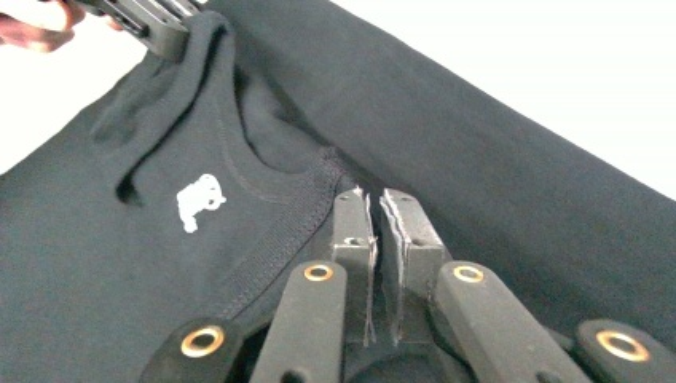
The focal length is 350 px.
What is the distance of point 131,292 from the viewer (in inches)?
7.28

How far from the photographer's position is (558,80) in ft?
0.548

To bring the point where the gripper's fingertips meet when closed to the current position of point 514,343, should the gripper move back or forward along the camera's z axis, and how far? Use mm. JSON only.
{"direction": "back", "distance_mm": 61}

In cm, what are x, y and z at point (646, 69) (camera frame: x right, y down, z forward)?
(14.1, -5.5, 15.7)

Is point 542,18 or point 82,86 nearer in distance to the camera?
point 542,18

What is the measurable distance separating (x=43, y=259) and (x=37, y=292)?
22mm

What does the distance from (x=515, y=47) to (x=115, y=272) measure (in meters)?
0.252

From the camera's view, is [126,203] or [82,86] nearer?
[126,203]

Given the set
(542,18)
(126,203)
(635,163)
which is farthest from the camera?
(126,203)

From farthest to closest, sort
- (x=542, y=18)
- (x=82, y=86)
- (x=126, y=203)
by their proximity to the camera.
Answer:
(x=82, y=86) > (x=126, y=203) > (x=542, y=18)

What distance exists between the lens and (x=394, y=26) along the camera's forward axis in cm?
21.5

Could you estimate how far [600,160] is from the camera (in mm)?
139

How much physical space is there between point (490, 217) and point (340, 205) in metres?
0.075

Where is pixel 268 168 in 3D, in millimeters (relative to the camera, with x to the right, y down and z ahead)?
(-33, -11, 166)

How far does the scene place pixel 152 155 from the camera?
0.209 metres

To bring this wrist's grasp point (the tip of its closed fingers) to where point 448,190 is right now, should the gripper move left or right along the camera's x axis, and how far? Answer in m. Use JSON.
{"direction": "right", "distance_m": 0.041}

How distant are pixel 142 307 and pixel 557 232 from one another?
19.6 cm

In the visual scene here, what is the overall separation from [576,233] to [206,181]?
0.169 meters

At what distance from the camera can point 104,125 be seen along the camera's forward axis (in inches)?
9.16

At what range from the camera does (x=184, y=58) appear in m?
0.203

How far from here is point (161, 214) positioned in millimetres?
193

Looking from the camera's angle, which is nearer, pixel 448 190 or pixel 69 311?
pixel 448 190

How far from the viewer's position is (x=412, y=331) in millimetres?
80

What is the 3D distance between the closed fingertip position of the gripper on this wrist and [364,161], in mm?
66

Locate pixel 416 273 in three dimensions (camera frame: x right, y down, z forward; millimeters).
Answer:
(18, 18, 77)

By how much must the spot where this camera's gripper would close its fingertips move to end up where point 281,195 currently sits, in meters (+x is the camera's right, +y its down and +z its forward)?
(-0.034, -0.005, 0.044)

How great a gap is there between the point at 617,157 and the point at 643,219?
0.032 m
